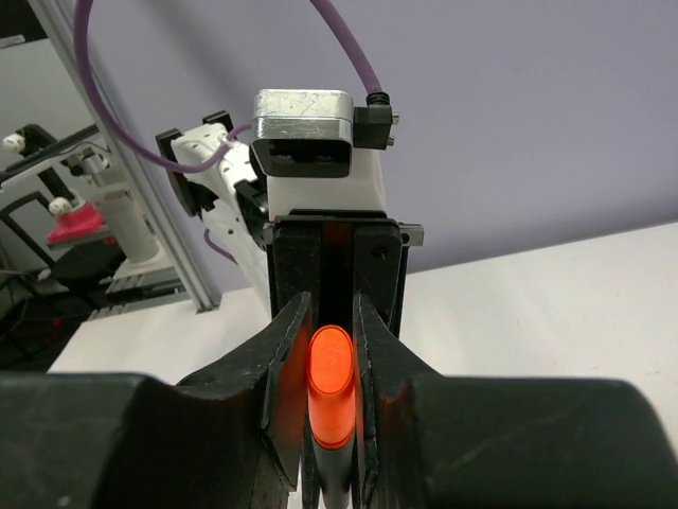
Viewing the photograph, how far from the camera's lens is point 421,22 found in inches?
24.21

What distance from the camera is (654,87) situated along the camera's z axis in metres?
0.687

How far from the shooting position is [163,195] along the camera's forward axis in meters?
0.750

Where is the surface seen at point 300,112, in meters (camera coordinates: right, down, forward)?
(-0.020, -0.057, 0.171)

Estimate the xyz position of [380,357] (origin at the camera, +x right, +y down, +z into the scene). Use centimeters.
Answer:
(0.7, 2.2, 8.7)

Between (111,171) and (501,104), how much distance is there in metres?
0.829

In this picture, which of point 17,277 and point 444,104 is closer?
point 444,104

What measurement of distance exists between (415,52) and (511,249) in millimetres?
429

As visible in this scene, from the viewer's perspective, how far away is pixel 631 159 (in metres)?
0.753

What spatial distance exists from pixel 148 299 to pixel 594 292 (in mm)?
897

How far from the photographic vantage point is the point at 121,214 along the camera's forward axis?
1063 millimetres

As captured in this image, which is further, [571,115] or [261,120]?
[571,115]

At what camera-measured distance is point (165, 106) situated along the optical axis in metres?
0.666

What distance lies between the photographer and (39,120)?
1970mm

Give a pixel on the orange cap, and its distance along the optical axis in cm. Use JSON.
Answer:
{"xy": [331, 366], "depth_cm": 12.6}

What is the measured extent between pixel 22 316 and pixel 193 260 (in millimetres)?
2568

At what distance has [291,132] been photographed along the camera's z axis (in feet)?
0.558

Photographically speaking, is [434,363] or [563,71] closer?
[434,363]
